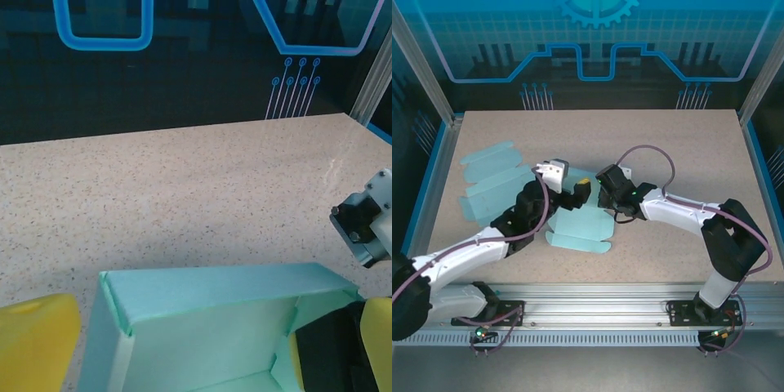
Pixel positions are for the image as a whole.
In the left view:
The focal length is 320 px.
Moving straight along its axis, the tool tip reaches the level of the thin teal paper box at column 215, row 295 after 6 centimeters.
